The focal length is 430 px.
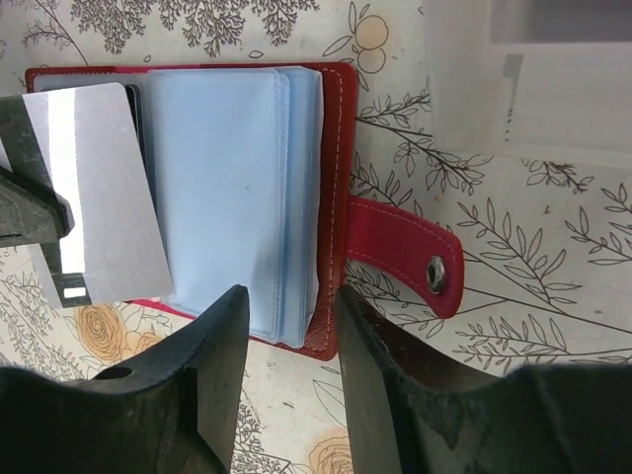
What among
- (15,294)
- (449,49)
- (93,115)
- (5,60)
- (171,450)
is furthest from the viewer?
(15,294)

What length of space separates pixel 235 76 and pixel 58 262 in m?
0.102

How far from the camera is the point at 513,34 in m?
0.115

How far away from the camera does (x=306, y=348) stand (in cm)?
16.3

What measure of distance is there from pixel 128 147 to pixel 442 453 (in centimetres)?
14.4

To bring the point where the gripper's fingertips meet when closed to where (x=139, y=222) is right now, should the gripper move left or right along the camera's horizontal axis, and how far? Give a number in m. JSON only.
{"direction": "left", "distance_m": 0.060}

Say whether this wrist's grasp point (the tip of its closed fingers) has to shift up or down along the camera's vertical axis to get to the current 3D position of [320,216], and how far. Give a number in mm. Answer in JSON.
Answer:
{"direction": "up", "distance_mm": 27}

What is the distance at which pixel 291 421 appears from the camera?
0.585 ft

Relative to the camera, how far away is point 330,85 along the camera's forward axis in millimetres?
133

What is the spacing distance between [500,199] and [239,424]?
146 mm

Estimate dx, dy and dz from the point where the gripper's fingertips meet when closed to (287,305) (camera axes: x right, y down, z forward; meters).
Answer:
(-0.001, 0.004, 0.002)

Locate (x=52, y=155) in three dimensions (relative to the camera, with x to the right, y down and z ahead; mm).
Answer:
(-97, -30, 151)

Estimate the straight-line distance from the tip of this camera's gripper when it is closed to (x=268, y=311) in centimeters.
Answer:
1.3

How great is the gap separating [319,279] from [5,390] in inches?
4.79

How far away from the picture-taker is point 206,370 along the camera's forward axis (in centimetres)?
8.1

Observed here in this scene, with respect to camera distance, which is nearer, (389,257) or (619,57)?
(619,57)

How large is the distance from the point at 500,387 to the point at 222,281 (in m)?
0.135

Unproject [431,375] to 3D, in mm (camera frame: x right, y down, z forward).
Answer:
(19, 23, 72)

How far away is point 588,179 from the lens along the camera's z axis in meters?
0.116

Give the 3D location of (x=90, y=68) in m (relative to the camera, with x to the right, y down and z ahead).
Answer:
(-0.097, -0.072, 0.178)

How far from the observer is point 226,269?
15.9 centimetres

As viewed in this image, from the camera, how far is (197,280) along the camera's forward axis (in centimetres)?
16.8

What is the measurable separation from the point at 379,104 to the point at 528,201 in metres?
0.052

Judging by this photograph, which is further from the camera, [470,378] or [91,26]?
[91,26]

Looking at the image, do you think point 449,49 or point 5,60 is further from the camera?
point 5,60

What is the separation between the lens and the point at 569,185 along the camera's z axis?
0.387 feet

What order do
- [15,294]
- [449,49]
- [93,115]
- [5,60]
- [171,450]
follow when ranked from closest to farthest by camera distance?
[171,450]
[449,49]
[93,115]
[5,60]
[15,294]
